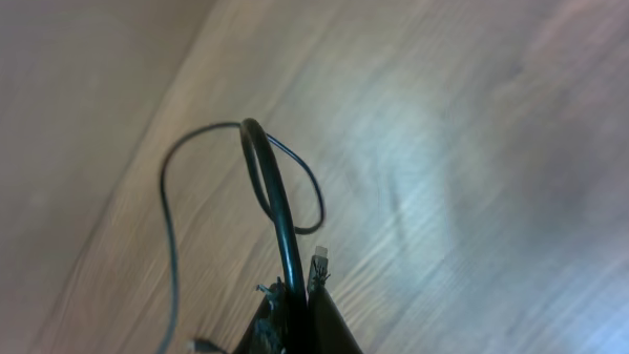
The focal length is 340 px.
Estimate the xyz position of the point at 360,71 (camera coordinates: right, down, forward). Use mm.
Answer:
(55, -125, 406)

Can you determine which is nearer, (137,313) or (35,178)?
(35,178)

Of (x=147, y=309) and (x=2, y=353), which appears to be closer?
(x=147, y=309)

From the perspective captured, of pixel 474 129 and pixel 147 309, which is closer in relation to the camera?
pixel 474 129

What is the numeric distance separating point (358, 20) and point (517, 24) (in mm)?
167

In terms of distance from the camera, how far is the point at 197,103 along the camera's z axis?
492 mm

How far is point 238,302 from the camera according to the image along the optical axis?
0.480 metres

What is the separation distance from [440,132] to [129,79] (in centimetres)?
40.5

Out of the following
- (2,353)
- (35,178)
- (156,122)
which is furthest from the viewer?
(2,353)

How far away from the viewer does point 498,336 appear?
14.38 inches

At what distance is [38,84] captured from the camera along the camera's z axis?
0.368 metres

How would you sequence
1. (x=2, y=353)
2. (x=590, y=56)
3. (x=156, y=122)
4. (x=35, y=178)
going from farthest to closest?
(x=2, y=353)
(x=156, y=122)
(x=35, y=178)
(x=590, y=56)

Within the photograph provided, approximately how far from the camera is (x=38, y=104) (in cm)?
38.2

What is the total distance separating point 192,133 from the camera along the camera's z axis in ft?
1.632

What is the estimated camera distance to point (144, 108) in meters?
0.506

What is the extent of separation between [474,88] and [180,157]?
1.324 feet

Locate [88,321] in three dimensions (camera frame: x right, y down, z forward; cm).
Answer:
(-40.6, 26.1, 59.7)

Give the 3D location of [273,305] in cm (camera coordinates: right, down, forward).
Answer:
(-0.9, 2.9, 7.6)

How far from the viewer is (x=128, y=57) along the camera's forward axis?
1.418ft

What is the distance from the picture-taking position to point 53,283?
0.591 m

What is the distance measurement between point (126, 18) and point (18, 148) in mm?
202

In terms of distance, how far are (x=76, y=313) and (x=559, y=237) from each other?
2.482 ft

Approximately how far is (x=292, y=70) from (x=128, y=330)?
50.3 cm
